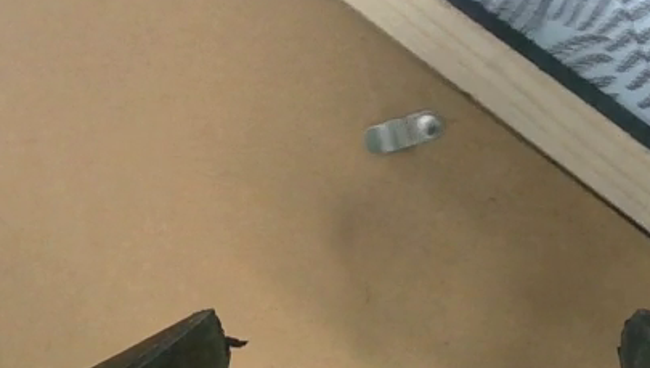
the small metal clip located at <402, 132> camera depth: 7.1 in
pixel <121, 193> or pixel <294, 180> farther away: pixel <121, 193>
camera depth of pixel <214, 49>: 8.7 in
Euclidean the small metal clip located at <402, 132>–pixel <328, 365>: 3.1 in
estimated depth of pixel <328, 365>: 8.4 in
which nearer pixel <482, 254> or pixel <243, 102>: pixel <482, 254>
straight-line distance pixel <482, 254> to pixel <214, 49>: 4.1 in
